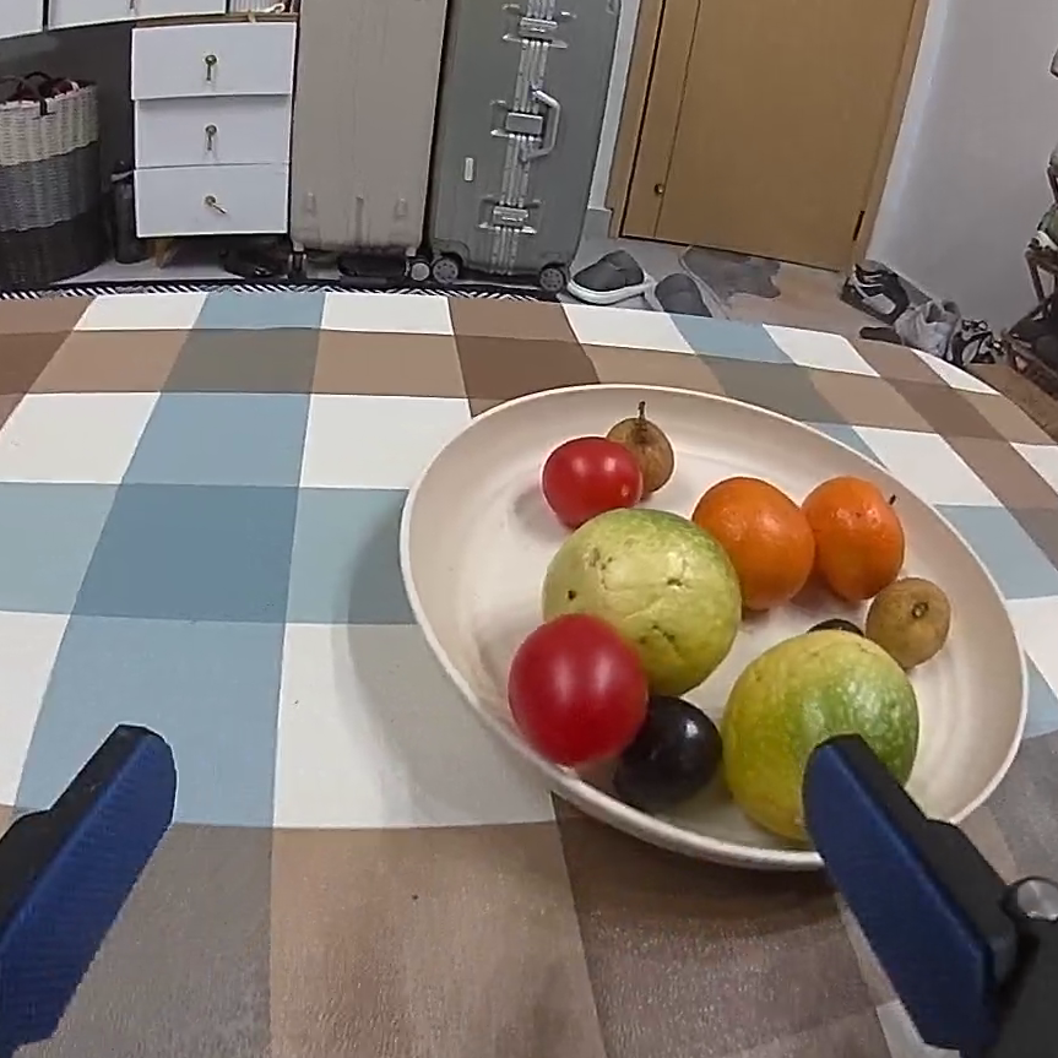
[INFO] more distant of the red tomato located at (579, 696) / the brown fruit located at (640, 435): brown fruit
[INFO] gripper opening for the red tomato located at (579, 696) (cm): 2.7
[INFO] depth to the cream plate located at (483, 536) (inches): 9.3
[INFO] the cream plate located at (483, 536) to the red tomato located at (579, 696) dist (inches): 4.0
